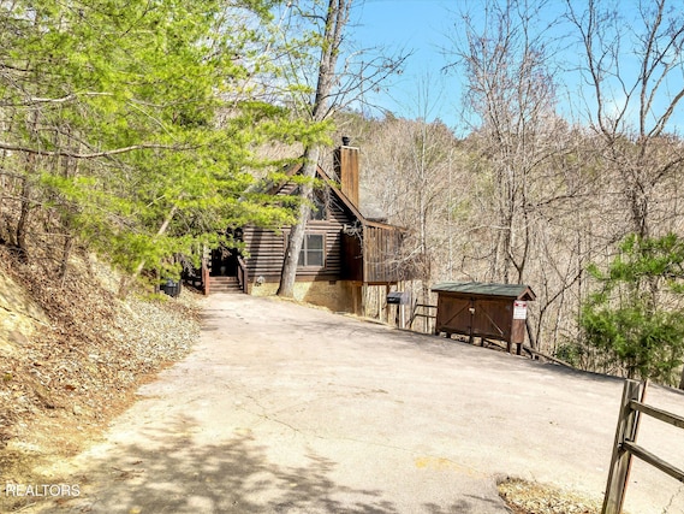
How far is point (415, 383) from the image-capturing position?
9.18 metres

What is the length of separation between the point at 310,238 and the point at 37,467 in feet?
71.9

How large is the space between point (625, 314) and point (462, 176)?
21987 millimetres

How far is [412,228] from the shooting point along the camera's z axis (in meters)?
27.7

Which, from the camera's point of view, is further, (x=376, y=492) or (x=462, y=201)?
(x=462, y=201)

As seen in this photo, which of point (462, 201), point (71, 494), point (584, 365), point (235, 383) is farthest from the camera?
point (462, 201)

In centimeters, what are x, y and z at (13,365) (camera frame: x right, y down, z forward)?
(-407, 134, 628)

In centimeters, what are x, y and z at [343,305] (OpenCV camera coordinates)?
(7, 257, 2657)

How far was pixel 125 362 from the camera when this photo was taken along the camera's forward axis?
28.4 ft

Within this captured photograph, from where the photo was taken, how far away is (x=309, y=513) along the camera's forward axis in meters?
4.27

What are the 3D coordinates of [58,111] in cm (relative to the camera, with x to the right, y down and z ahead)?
(-368, -189, 655)

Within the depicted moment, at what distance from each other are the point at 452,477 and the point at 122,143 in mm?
6718

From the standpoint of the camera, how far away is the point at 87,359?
776 centimetres

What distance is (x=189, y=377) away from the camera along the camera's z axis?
28.3ft

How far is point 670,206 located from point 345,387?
51.9 ft

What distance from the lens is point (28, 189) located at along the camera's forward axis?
27.5ft

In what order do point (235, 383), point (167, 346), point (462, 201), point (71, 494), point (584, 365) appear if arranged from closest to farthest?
point (71, 494) < point (235, 383) < point (167, 346) < point (584, 365) < point (462, 201)

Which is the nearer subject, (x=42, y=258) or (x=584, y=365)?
(x=42, y=258)

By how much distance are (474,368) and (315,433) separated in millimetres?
6028

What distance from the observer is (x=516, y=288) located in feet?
47.6

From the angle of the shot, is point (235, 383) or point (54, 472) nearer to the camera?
point (54, 472)

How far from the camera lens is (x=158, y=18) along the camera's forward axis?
6839mm

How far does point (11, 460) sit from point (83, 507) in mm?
1006
